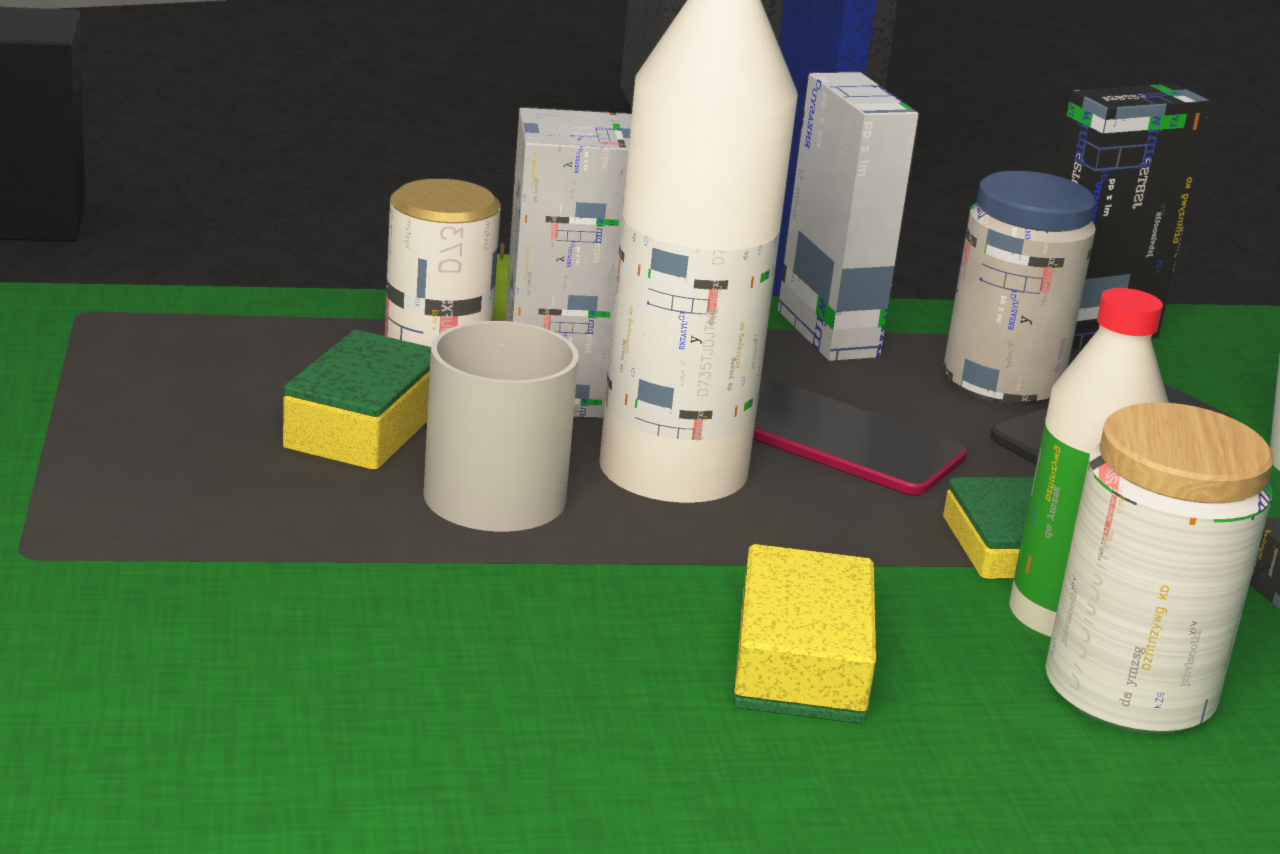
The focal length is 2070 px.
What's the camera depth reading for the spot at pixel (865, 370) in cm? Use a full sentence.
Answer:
The distance from the camera to the spot at pixel (865, 370) is 136.8 centimeters.
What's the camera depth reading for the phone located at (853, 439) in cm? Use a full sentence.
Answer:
The distance from the camera to the phone located at (853, 439) is 125.5 centimeters.
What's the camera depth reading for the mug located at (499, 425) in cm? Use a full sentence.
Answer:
The distance from the camera to the mug located at (499, 425) is 110.2 centimeters.
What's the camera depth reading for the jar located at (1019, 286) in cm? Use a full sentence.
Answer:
The distance from the camera to the jar located at (1019, 286) is 129.8 centimeters.
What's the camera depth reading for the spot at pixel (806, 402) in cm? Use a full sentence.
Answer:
The distance from the camera to the spot at pixel (806, 402) is 129.6 centimeters.
